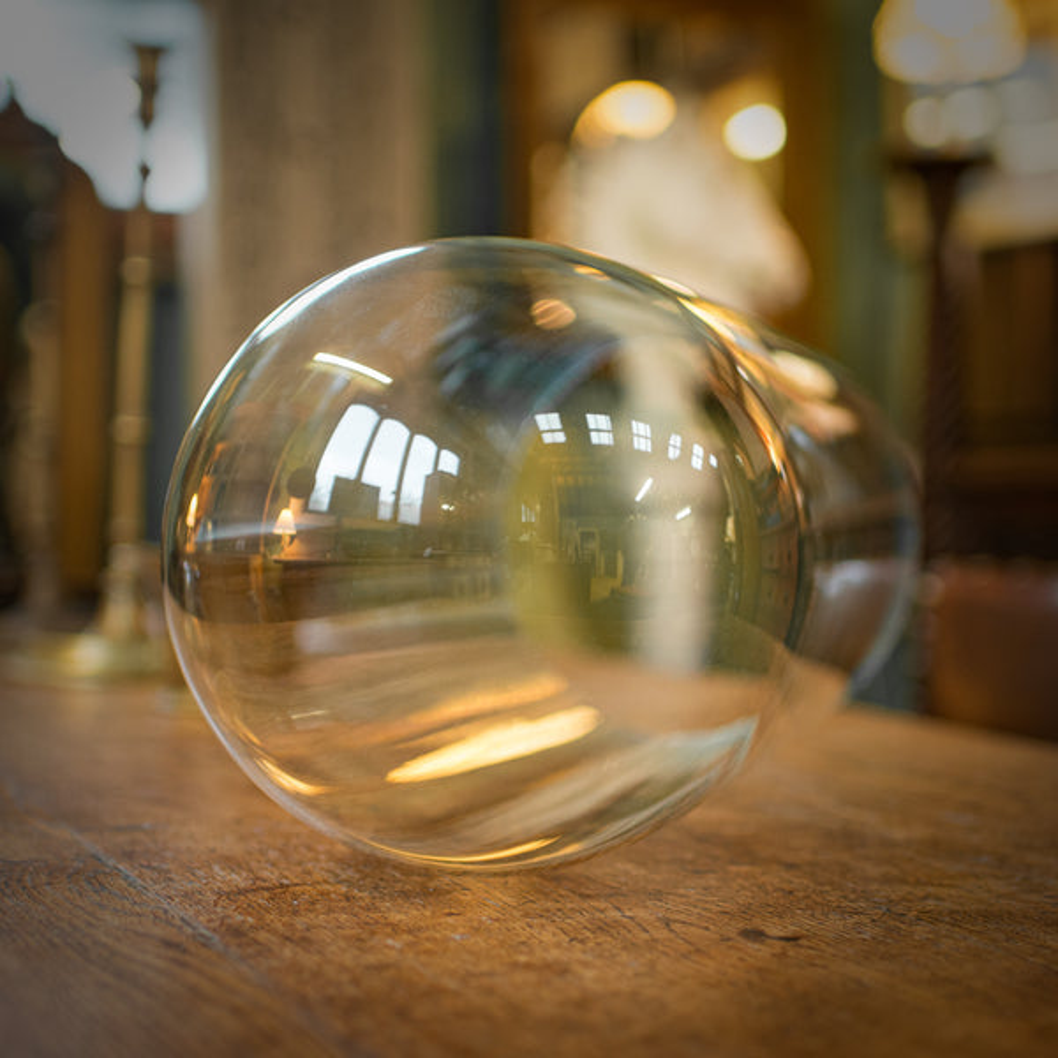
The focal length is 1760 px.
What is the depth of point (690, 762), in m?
0.47
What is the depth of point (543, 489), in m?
0.44
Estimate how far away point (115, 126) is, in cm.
136.2
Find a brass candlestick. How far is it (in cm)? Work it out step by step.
Pixel: (127, 468)
Edges: (106, 679), (159, 50)
Apparent span = √((159 − 106)² + (679 − 50)²) = 631 px
Physical span ≈ 39.9 cm
Depth = focal length × physical span / apparent span = 1760 × 39.9 / 631 = 111.3 cm
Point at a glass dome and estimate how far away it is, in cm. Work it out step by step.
Pixel: (524, 552)
Edges: (170, 584), (910, 510)
Apparent span = √((910 − 170)² + (584 − 510)²) = 744 px
Physical span ≈ 19.3 cm
Depth = focal length × physical span / apparent span = 1760 × 19.3 / 744 = 45.7 cm
